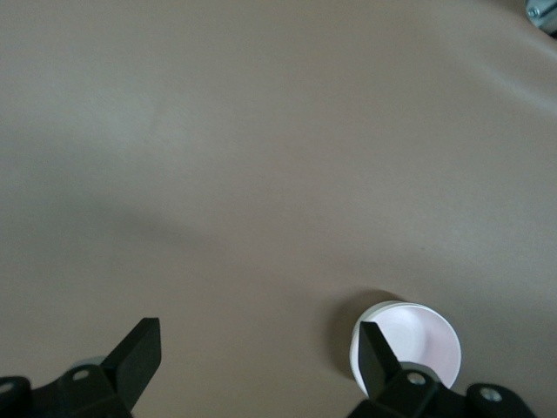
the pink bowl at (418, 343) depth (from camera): 15.4 inches.
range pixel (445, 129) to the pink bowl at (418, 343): 10.0 inches.
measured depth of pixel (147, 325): 5.6 inches.
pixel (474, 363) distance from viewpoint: 16.1 inches.
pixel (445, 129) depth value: 15.8 inches.
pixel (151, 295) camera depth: 16.3 inches.
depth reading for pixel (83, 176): 16.1 inches.
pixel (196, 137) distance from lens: 16.0 inches.
